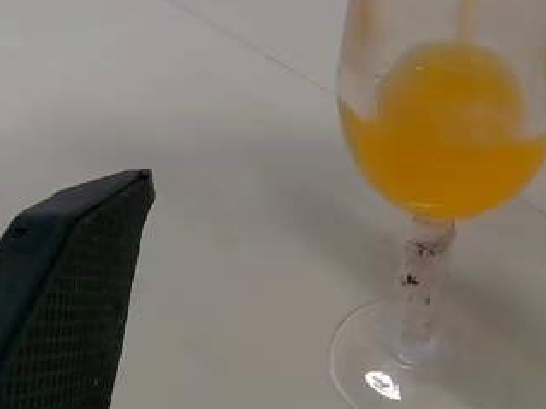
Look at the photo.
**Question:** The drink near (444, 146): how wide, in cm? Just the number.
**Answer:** 5.1

